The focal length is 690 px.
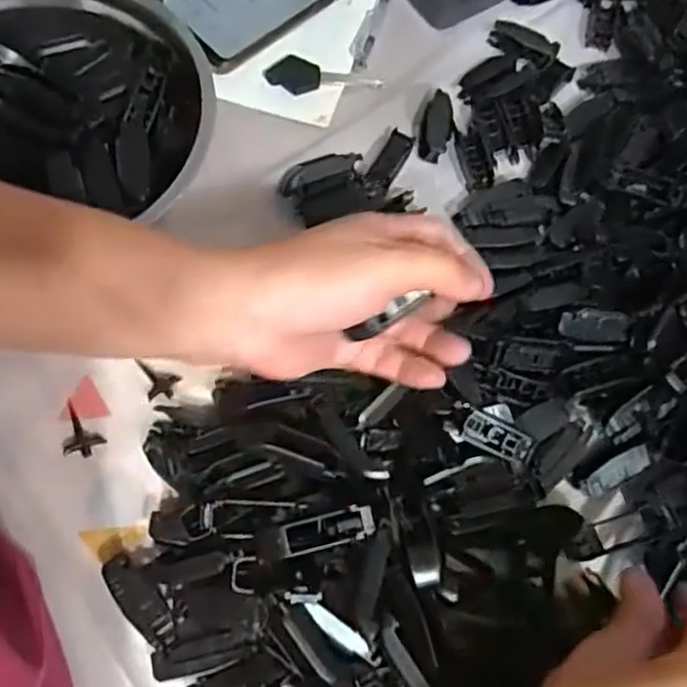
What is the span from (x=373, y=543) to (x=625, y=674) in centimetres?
12.6

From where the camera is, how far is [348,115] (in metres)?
0.456

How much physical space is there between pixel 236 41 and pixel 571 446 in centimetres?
33.7

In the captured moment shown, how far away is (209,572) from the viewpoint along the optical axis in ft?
1.082

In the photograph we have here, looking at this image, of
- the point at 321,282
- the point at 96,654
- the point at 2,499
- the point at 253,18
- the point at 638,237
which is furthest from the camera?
the point at 253,18

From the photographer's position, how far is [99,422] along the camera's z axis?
1.244 feet

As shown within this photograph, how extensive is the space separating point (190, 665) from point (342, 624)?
0.074m

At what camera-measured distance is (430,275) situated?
288mm

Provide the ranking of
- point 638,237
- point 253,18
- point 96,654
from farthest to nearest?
1. point 253,18
2. point 638,237
3. point 96,654

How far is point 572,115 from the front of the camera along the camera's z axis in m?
0.460

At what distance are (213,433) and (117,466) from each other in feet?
0.199

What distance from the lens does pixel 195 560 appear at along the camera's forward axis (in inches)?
13.00

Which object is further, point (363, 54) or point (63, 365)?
point (363, 54)

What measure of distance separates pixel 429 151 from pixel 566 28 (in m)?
0.157

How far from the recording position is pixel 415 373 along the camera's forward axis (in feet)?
1.064

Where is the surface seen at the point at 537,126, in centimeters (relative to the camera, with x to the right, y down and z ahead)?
(12.9, -14.5, 45.8)

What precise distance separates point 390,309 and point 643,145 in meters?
0.254

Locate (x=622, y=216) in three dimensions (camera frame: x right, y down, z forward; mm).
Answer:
(173, -79, 430)

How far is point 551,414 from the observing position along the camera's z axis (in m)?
0.389

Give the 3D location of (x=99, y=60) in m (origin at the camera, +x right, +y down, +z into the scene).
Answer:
(-0.147, -0.171, 0.410)

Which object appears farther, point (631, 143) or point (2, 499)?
point (631, 143)

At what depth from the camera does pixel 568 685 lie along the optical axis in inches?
10.16

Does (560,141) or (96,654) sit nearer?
(96,654)
